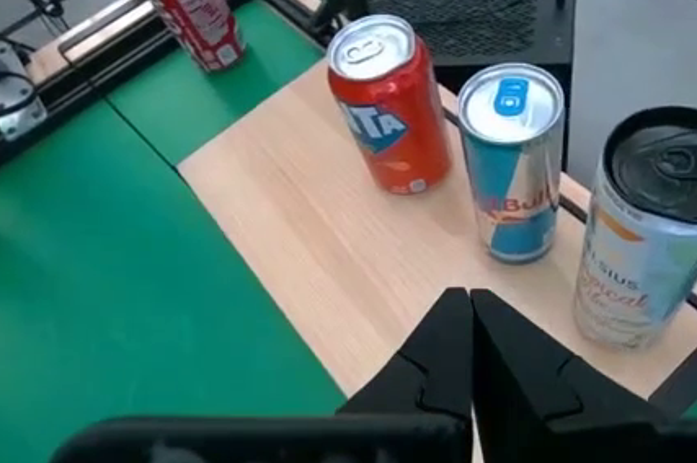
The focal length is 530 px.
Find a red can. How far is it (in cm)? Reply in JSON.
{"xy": [382, 74], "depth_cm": 30.9}
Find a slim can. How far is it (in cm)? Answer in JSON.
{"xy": [676, 175], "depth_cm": 19.9}
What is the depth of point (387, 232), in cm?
39.1
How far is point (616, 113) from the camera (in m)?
1.489
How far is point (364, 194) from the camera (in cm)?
41.5
